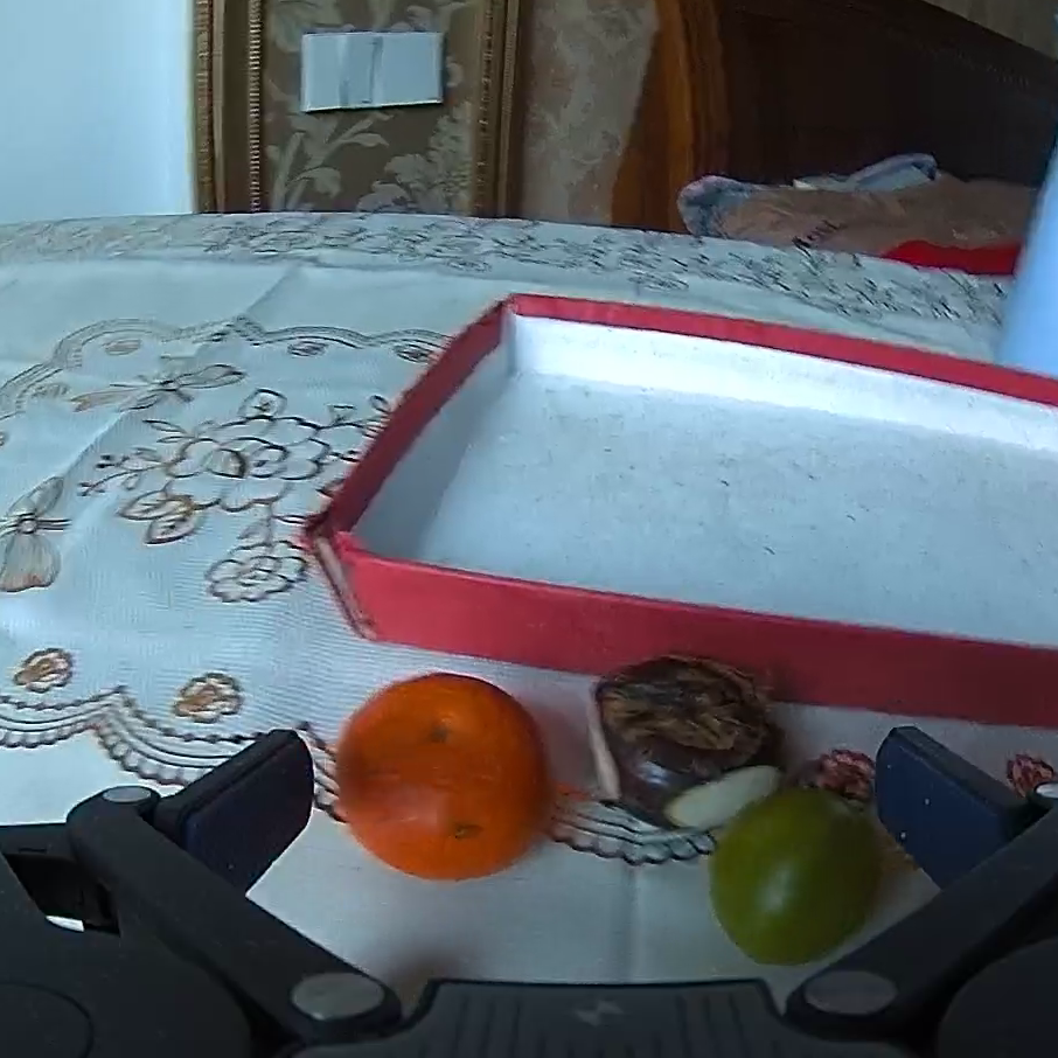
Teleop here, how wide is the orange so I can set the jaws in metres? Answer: 0.043 meters
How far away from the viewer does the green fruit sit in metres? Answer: 0.148 meters
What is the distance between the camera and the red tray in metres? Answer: 0.204 meters
